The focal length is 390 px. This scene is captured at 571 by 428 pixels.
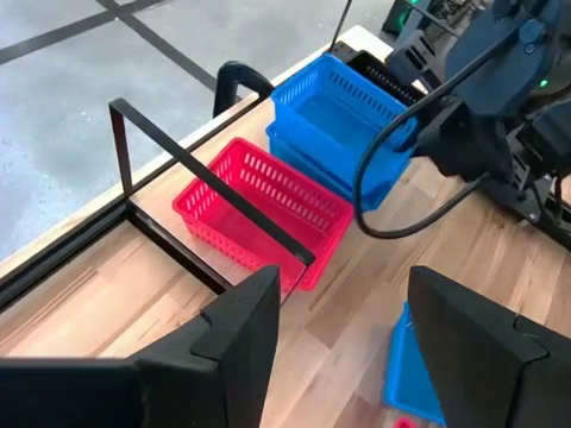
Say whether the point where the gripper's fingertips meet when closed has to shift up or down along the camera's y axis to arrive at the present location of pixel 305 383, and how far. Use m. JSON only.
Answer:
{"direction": "down", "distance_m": 0.158}

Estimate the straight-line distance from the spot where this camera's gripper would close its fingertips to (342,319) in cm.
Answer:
35.6

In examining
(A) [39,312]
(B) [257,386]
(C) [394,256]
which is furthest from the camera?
(C) [394,256]

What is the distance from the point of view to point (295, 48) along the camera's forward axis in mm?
2035

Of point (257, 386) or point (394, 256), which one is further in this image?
point (394, 256)

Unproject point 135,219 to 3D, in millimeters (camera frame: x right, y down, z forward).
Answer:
(-172, 6, 459)

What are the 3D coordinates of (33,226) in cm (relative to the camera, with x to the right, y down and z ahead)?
(-79.5, 4.0, 128.1)

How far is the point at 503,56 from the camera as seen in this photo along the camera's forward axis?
277 millimetres

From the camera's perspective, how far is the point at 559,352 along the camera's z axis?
5.7 cm

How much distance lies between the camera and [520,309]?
50.1 cm

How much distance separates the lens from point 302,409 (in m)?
0.390

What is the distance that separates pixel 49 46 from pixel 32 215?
2.771 feet

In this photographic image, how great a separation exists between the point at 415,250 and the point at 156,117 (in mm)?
1360

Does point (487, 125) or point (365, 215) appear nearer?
point (487, 125)

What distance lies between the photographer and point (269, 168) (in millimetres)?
429

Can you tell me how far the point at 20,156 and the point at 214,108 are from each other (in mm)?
1099

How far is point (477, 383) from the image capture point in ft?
0.225

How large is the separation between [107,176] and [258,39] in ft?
3.566

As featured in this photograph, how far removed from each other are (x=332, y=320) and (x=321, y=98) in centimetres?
30.9

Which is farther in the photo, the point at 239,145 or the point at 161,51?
the point at 161,51

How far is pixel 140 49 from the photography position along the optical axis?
1809 mm

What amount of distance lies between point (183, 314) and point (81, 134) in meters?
1.323

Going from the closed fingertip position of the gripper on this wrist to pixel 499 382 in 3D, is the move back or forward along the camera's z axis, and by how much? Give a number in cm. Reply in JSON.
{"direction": "back", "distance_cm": 4.6}

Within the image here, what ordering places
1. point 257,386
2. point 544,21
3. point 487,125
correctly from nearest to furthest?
point 257,386 < point 544,21 < point 487,125

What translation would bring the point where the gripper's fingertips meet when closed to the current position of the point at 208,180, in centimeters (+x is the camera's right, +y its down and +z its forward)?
(-7.6, -4.6, 19.0)

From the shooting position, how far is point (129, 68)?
1.728 metres

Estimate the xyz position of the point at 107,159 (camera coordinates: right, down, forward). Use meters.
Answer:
(-0.643, -0.197, 1.456)
